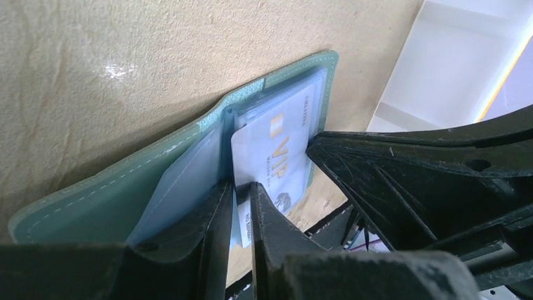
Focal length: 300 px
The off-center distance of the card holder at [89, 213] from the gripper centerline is 4.3 cm to the left.
